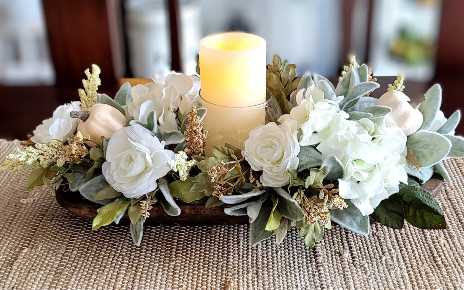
the wooden dough bowl at (195, 210) longest visible dimension: 45.3 centimeters
range to the white pumpkin at (101, 122): 81.4 centimeters
larger in reality the glass candle holder or the floral arrangement: the floral arrangement
